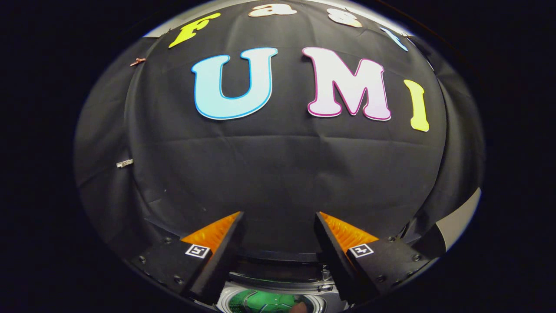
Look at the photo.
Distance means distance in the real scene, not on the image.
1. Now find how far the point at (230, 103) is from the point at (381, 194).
0.738m
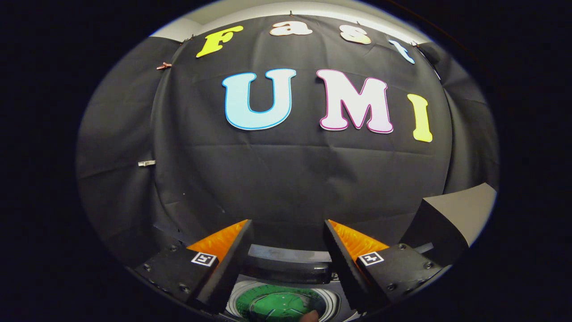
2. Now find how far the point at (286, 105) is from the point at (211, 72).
0.465m
